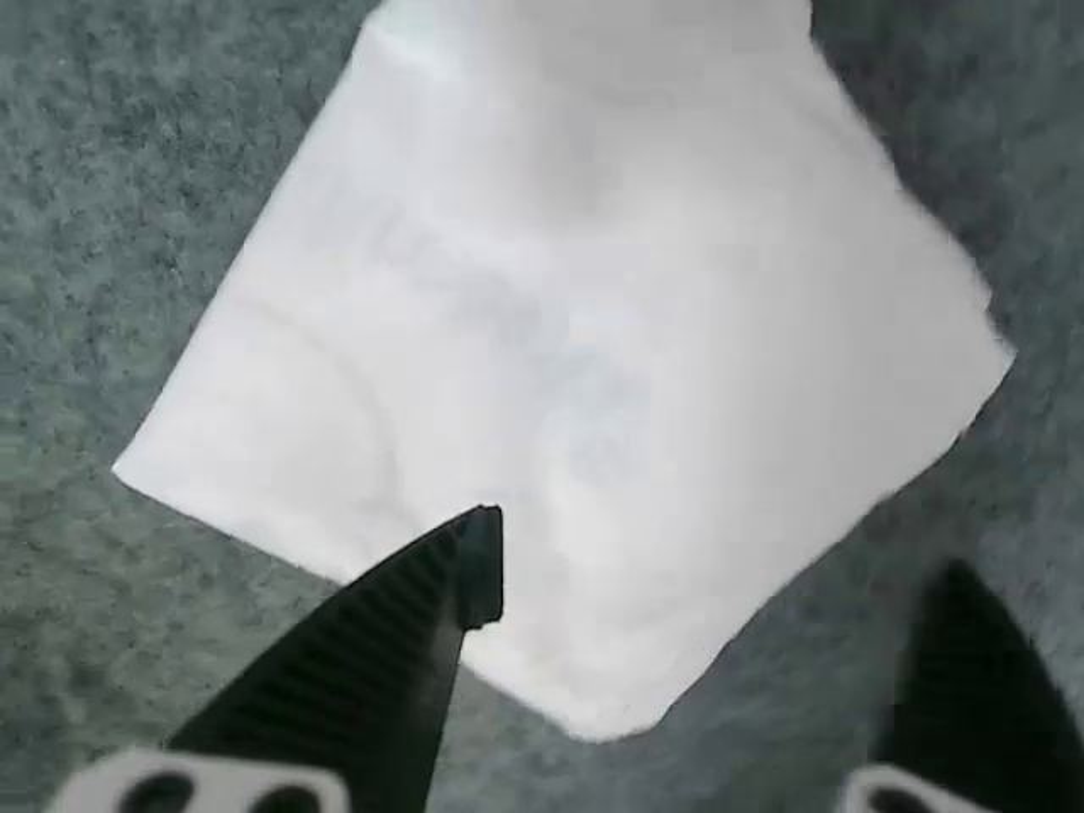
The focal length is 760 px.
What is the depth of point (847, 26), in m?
0.16
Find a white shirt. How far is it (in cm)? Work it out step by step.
Pixel: (576, 375)
Edge pixels: (301, 149), (900, 489)
Apparent span = √((900 - 301)² + (489 - 149)²) = 689 px
Real span ≈ 17.4 cm
Distance from the camera = focal length × real span / apparent span = 760 × 17.4 / 689 = 19.2 cm
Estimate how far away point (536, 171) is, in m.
0.18
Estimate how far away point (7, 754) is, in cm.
26.2
